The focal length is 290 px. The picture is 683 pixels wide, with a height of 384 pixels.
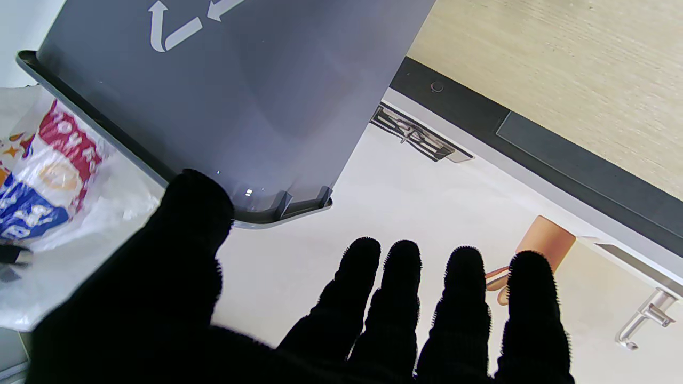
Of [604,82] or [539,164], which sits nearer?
[604,82]

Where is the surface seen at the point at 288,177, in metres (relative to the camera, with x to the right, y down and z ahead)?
(-0.044, -0.013, 0.219)

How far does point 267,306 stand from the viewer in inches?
22.58

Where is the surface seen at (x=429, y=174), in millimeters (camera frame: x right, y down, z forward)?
(155, -38, 548)

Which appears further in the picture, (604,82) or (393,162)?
(393,162)

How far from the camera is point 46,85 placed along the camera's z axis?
0.691ft

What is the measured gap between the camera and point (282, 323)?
0.568 m

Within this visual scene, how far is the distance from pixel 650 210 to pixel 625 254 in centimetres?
7.7

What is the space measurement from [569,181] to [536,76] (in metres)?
0.247

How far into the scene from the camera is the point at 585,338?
0.481 meters

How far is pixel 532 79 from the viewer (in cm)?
32.6

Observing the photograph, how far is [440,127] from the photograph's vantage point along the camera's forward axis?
53.8 cm

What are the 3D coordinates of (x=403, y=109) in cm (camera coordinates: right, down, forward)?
(10.6, -16.1, 54.9)

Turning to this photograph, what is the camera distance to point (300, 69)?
7.21 inches

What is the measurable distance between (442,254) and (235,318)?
1.411 feet

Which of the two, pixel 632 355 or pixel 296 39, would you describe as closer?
pixel 296 39

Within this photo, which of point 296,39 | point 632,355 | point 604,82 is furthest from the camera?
point 632,355

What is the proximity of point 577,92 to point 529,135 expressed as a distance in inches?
7.93

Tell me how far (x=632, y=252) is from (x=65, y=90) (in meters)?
0.704

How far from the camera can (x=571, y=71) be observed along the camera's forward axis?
274mm

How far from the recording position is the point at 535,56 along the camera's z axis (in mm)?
287

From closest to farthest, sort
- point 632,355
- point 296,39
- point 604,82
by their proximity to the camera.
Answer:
1. point 296,39
2. point 604,82
3. point 632,355

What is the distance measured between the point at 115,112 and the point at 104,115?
1.1 cm
